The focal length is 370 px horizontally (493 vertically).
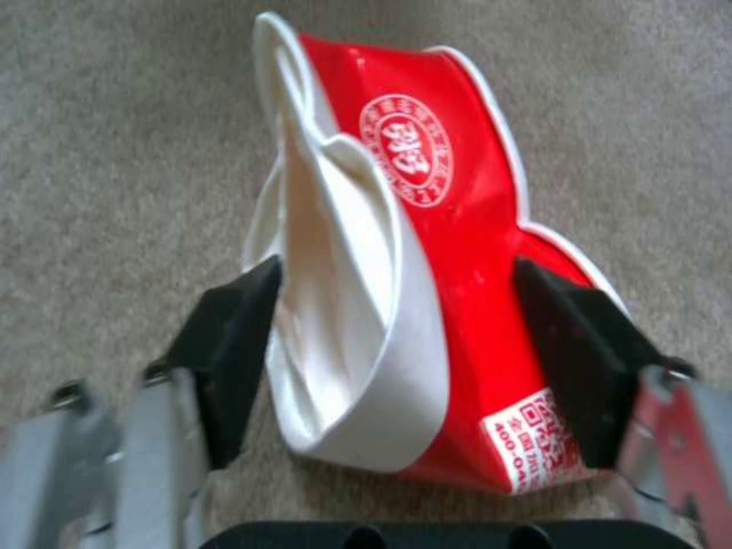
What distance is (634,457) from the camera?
7.9 cm

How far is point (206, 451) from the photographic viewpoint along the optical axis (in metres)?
0.078

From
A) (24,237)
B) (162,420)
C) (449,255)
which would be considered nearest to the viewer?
(162,420)

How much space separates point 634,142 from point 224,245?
0.247 metres

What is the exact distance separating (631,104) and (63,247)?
332 millimetres

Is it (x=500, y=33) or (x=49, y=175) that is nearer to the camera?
(x=49, y=175)

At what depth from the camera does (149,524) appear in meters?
0.057

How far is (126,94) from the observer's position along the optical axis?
201 millimetres

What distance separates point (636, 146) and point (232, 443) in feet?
0.859

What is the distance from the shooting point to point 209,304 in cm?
9.3

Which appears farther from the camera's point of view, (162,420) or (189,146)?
(189,146)

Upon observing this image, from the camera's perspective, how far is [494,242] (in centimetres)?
13.5

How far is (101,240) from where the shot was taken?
0.163 m

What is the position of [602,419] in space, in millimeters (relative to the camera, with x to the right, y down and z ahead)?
(53, 24, 84)

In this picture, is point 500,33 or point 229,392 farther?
point 500,33

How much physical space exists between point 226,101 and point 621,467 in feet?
0.702

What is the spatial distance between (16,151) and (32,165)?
11 millimetres

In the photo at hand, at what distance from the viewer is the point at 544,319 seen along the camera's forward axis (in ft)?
0.351

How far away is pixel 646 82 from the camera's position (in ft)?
0.853

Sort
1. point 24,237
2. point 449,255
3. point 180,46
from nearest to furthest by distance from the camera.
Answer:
point 449,255
point 24,237
point 180,46

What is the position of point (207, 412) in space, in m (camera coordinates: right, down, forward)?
(-0.034, 0.021, 0.077)

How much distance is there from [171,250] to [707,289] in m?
0.268

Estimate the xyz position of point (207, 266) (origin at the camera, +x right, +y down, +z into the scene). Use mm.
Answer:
(-72, -3, 163)
